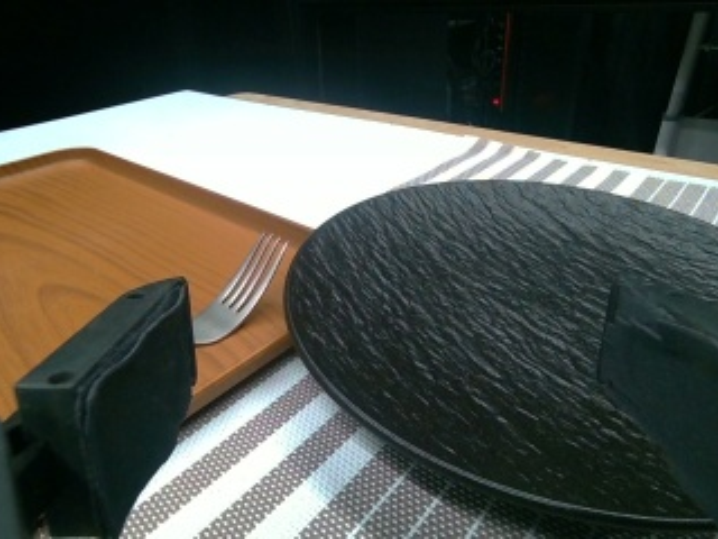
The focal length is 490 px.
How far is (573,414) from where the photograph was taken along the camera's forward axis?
5.94 inches

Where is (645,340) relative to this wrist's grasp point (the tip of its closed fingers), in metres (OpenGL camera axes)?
(0.040, -0.003, 0.032)

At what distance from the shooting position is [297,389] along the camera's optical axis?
18.8cm

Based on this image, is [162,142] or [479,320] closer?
[479,320]

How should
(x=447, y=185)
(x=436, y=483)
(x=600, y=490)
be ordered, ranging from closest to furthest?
(x=600, y=490) < (x=436, y=483) < (x=447, y=185)

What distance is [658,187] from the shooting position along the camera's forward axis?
13.28 inches

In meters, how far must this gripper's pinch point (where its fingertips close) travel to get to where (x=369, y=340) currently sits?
0.07

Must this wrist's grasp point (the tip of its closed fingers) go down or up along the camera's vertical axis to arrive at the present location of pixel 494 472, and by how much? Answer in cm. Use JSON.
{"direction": "down", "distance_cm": 4.4}

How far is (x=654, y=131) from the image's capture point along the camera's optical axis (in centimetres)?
155.6

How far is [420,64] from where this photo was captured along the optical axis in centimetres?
160.1

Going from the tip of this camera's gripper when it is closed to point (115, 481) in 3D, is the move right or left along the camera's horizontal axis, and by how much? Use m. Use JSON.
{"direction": "left", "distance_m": 0.040}

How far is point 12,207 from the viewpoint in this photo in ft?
1.19

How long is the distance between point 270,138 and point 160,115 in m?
0.20

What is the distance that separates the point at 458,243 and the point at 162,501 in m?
0.17

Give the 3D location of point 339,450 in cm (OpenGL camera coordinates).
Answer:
(-0.6, -6.1, -16.3)

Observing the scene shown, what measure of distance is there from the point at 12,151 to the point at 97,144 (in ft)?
0.30

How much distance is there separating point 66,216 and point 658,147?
1.64 m

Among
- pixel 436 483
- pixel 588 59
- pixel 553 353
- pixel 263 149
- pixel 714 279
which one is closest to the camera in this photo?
pixel 436 483

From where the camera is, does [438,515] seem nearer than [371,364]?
Yes

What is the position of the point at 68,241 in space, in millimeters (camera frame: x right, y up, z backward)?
(-186, 18, -307)

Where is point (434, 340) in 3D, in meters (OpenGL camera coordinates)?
(0.028, -0.027, -0.184)

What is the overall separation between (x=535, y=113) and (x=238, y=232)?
1791 mm

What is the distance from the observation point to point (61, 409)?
0.191ft

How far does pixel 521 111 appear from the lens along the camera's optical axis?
188.7 centimetres

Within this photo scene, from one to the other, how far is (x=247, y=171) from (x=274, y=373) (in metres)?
0.25

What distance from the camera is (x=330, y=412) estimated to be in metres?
0.18
